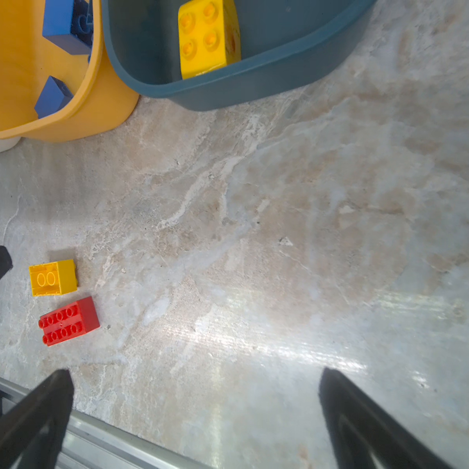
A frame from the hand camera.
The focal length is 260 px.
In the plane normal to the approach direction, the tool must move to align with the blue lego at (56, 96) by 13.5cm left and 8.4cm up.
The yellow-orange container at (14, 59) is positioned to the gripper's left.
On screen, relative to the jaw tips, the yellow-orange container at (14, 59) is higher.
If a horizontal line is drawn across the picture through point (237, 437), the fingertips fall above it.
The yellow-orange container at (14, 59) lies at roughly 27.1cm from the camera.
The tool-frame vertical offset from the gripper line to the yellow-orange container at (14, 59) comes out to 11.6cm up.
